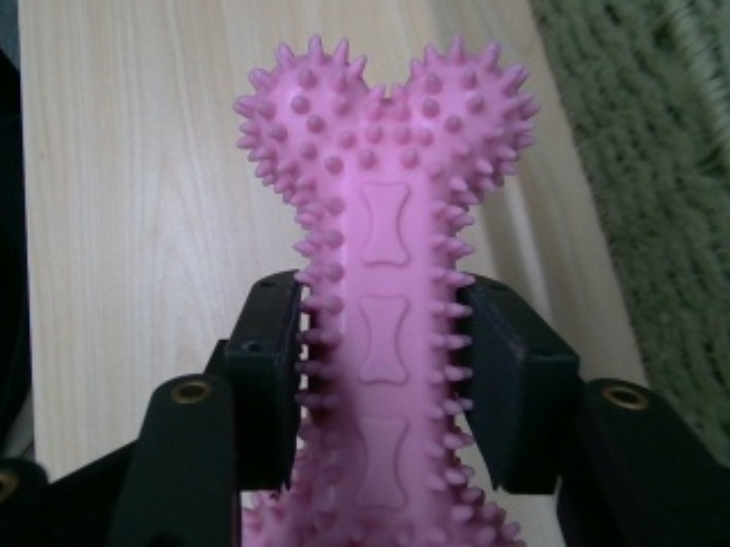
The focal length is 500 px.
Determine the distance from the pink spiked rubber bone-shaped toy seen at (382, 331) to the spot at (286, 352). Reply in plain English.
Roughly 0.6 inches.
Checking: how far is the spot at (286, 352) from my camera right now? Reply in plain English.
Estimated at 2.8 inches.
How far does the camera sit from the pink spiked rubber bone-shaped toy seen at (382, 331)? Reply in plain English.
2.9 inches, roughly.
How far away does the spot at (39, 331) sit from the point where this was shot? Reply in plain English.
8.1 inches, roughly.
Give the depth of the spot at (687, 162) relative to the camera. Reply in plain English.
Estimated at 5.8 inches.
Work out how far the spot at (726, 203) is from the camera's viewpoint. Reply in plain English.
It's 5.4 inches away.
For this image, determine the depth of the spot at (325, 356). Reply in plain English.
The depth is 3.0 inches.
